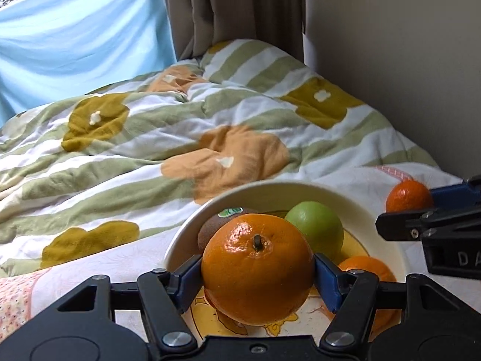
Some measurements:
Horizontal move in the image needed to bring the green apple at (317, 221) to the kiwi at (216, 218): left.
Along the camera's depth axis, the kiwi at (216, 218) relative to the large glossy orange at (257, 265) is farther.
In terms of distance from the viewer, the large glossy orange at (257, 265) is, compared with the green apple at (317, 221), closer.
